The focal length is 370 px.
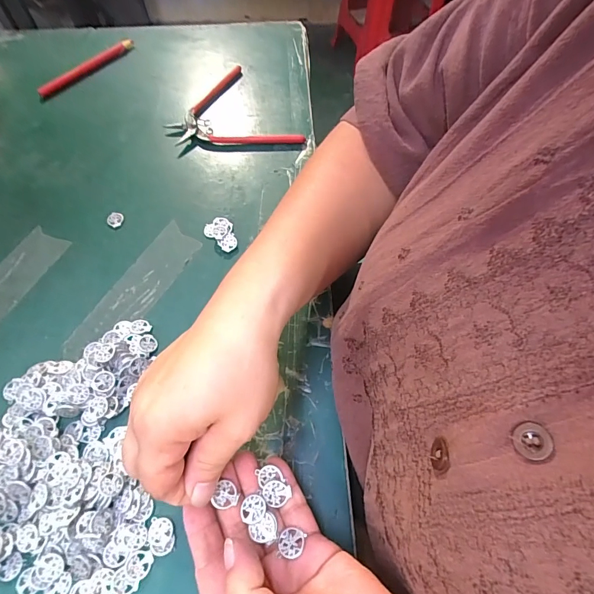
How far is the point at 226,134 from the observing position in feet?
1.598

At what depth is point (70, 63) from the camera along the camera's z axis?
1.590 ft

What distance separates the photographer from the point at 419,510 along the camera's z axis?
15.7cm

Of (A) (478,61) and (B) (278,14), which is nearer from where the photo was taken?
(A) (478,61)

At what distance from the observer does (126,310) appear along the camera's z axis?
0.307 metres

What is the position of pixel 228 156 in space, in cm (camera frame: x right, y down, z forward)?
(-7.2, -14.9, 38.7)

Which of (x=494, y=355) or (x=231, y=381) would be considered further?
(x=231, y=381)

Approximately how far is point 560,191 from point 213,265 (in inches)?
10.19

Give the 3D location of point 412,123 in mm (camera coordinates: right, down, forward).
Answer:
(75, -113, 239)

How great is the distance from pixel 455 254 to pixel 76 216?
0.347m

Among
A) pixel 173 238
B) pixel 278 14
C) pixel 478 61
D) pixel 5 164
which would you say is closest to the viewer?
pixel 478 61

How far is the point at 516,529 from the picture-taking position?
0.127m

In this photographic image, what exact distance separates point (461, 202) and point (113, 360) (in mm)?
252

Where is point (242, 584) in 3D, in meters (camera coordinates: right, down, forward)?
(-0.025, 0.131, 0.166)

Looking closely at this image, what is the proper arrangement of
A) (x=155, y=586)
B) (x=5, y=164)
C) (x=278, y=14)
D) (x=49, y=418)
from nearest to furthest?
(x=155, y=586) < (x=49, y=418) < (x=5, y=164) < (x=278, y=14)

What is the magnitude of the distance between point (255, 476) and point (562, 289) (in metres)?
0.185

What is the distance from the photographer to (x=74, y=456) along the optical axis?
9.72 inches

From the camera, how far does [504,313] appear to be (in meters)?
0.145

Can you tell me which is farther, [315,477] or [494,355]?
[315,477]

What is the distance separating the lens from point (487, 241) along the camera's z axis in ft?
0.504

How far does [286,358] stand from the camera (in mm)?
286

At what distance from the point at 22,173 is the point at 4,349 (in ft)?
0.649

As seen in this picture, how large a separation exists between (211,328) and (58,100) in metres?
0.420
